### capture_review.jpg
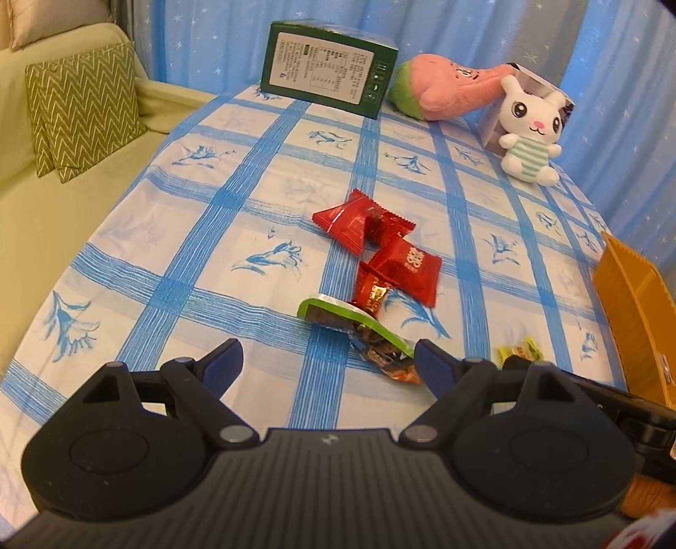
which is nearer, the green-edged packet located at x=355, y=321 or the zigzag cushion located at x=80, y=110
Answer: green-edged packet
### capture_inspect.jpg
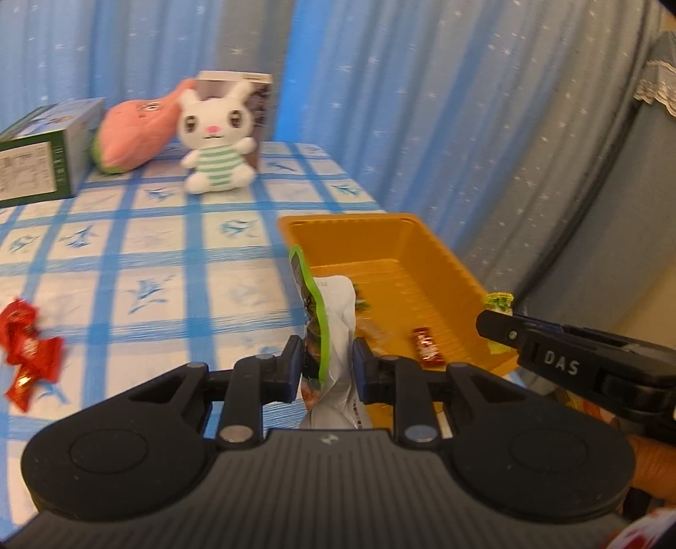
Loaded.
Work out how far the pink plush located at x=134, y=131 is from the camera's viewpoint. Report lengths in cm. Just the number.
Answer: 43.5
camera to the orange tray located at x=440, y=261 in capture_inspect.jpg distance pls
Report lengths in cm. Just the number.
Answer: 40.1
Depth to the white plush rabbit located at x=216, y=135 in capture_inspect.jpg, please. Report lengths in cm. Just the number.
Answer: 43.4
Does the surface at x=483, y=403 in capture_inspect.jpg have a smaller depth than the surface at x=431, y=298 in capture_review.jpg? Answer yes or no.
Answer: yes
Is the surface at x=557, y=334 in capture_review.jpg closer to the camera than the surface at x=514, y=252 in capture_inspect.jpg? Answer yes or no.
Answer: yes
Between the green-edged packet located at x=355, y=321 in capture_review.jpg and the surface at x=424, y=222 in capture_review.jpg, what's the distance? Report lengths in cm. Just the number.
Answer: 17.4
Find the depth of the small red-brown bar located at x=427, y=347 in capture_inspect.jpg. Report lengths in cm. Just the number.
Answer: 32.8
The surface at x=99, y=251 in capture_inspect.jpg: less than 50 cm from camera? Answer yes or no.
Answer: yes
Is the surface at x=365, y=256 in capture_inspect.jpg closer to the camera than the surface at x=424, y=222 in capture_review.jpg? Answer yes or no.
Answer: no
